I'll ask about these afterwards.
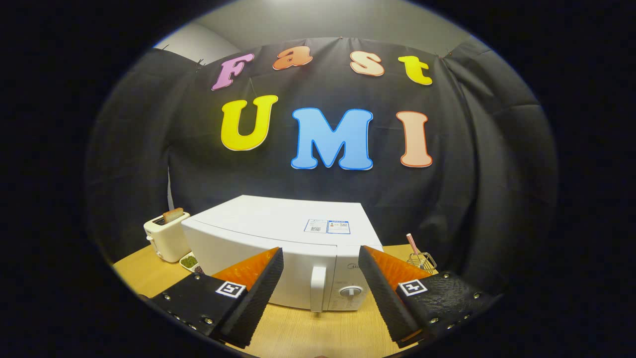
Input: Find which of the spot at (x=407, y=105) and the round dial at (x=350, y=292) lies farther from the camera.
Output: spot at (x=407, y=105)
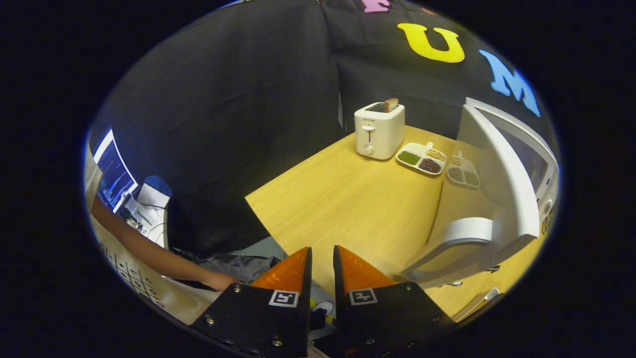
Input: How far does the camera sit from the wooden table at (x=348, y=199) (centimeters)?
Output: 39.1
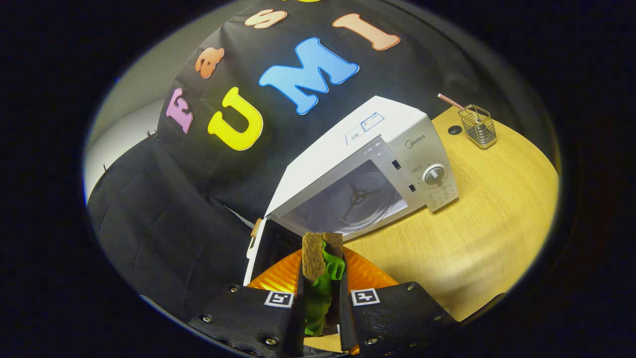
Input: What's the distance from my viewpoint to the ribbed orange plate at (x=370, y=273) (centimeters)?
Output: 8.8
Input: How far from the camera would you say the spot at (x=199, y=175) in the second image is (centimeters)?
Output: 59.2
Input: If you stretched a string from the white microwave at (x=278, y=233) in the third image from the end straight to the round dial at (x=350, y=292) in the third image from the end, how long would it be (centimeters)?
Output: 16.7
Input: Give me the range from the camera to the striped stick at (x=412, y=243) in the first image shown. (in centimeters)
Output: 36.4
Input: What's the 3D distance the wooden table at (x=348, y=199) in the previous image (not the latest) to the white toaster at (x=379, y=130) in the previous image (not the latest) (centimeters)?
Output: 23.5
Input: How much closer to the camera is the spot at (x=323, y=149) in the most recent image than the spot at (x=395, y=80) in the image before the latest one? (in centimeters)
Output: 21.2
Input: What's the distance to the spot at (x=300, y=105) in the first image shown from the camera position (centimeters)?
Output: 63.1
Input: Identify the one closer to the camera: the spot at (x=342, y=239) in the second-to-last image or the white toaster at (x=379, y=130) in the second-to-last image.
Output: spot at (x=342, y=239) in the second-to-last image
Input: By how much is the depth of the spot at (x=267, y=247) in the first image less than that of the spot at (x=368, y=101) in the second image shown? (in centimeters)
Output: 57.5
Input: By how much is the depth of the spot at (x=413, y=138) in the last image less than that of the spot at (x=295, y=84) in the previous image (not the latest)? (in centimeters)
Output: 45.9
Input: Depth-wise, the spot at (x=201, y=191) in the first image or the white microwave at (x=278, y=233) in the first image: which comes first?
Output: white microwave at (x=278, y=233) in the first image
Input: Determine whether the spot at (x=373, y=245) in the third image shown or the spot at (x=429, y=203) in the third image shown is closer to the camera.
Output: spot at (x=429, y=203) in the third image shown
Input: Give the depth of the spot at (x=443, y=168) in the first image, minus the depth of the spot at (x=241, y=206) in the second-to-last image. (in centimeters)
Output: -23.3
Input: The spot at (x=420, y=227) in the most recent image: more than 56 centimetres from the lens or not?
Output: no
